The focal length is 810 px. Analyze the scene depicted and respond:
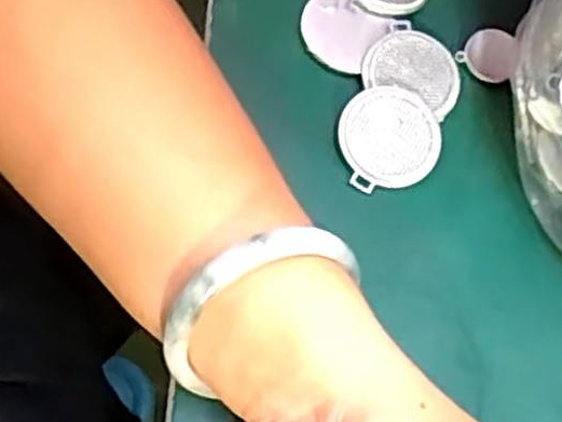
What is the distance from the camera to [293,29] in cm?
33.8

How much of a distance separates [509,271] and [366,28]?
4.51 inches

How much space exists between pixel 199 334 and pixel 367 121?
12.0 centimetres

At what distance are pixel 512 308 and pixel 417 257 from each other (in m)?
0.040

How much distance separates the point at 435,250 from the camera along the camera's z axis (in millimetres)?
318

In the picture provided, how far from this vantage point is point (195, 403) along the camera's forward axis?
281mm

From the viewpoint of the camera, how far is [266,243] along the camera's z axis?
0.789 ft

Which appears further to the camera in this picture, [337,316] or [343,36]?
[343,36]

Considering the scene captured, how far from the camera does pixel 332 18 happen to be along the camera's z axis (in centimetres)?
34.2

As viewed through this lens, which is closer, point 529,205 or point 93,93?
point 93,93

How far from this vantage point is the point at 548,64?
0.294 metres

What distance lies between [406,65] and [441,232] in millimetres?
70

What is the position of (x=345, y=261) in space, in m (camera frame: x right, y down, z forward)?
(0.020, 0.016, 0.256)

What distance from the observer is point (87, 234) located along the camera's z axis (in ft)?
0.894

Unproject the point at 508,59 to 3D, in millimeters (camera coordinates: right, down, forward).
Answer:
(95, -63, 346)

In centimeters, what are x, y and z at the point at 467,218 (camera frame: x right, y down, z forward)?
(7.3, 0.3, 32.4)

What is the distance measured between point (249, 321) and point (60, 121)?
0.090 m

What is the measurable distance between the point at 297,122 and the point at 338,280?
97 millimetres

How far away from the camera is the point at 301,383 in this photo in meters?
0.235

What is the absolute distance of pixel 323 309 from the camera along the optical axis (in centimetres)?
24.3

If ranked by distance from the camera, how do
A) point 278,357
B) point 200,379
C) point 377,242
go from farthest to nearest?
point 377,242
point 200,379
point 278,357

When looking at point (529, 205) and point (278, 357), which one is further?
point (529, 205)

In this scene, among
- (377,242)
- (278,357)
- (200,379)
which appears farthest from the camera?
(377,242)
